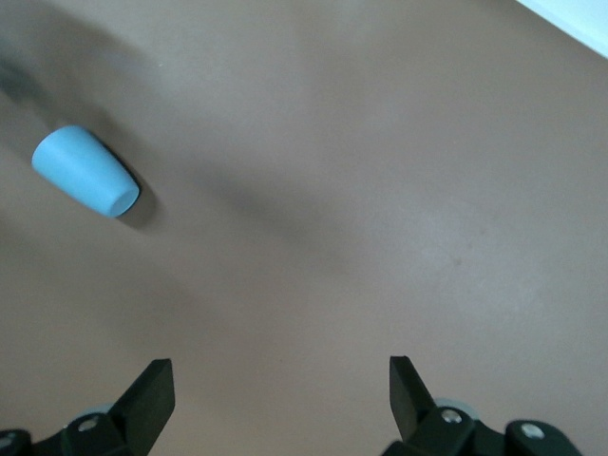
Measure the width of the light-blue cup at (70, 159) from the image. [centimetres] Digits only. 7.2
